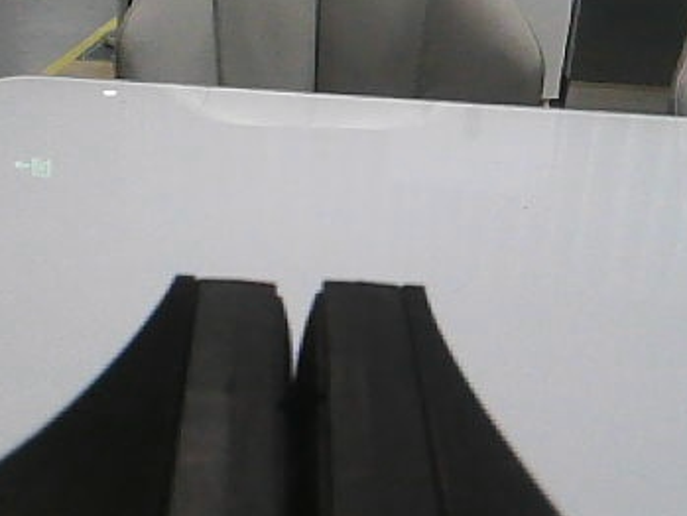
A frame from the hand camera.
Checking: how far is the spot at pixel <506, 127> from my camera right now?
a: 267 mm
b: 847 mm
c: 476 mm
d: 1508 mm
Answer: b
Need the farther of the spot at pixel <310, 337> and the spot at pixel <107, 329> from the camera.
a: the spot at pixel <310, 337>
b: the spot at pixel <107, 329>
Answer: b
What's the depth to the spot at pixel <48, 115>?
a: 803 mm
b: 5001 mm
c: 1478 mm
d: 2718 mm
Answer: a
Give me the difference in range between the spot at pixel <254, 85> and the spot at pixel <187, 463>, the first being farther.
a: 2299 mm
b: 1067 mm
Answer: b
Give me the range from the camera to the spot at pixel <235, 16>.
a: 2074 mm
b: 1120 mm
Answer: b
